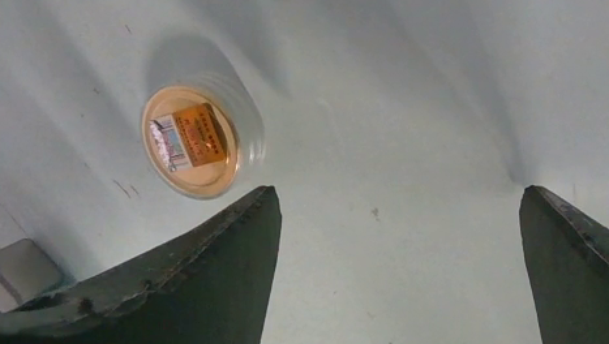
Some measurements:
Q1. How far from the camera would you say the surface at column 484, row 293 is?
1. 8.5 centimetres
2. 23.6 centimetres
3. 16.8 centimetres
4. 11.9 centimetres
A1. 3. 16.8 centimetres

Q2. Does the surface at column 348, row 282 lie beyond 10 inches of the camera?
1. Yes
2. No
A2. 2. No

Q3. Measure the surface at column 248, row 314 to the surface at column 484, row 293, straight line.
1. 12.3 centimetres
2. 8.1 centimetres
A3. 2. 8.1 centimetres

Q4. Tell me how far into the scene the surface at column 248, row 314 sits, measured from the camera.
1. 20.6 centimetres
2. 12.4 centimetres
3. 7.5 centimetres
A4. 2. 12.4 centimetres

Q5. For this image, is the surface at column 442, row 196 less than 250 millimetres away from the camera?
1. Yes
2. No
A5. 1. Yes

